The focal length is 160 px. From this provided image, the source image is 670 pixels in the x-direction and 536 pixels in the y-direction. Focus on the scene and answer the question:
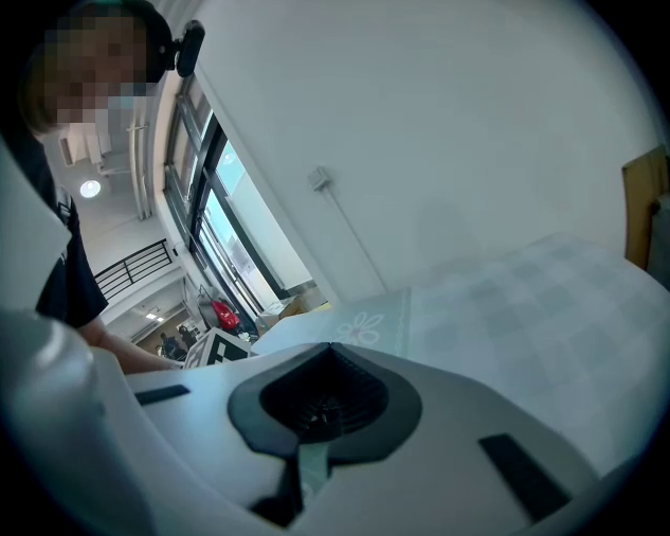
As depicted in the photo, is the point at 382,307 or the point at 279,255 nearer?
the point at 382,307

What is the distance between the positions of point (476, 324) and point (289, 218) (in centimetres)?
87.4

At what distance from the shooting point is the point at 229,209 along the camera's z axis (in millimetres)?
1574

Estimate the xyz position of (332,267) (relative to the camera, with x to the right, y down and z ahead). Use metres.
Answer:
(-0.011, -0.003, 0.859)

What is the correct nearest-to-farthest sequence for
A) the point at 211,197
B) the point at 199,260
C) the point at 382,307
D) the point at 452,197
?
the point at 382,307 < the point at 452,197 < the point at 211,197 < the point at 199,260

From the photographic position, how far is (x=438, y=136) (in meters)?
0.388

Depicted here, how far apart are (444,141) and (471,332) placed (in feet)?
1.893

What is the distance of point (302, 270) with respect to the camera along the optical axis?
148.6 centimetres

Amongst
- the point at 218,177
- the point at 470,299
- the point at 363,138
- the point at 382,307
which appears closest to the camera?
the point at 470,299

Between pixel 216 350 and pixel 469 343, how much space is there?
334 millimetres

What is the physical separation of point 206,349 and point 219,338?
0.024 meters

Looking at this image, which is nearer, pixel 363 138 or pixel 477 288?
pixel 477 288

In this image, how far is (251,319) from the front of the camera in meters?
2.742

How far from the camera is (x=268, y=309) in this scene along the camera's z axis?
57.50 inches

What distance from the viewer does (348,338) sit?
379 mm

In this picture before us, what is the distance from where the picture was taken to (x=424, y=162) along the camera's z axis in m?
0.453

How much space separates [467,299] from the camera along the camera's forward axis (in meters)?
0.256

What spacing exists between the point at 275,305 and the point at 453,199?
1.544 m

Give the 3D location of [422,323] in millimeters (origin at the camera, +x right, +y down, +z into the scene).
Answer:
(171, 109, 281)

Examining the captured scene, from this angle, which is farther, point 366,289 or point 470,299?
point 366,289

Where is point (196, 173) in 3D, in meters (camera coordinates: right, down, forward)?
(-1.796, -1.226, 1.496)

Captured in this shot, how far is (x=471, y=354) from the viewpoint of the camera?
0.545ft

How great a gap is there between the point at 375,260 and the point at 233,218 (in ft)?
5.517
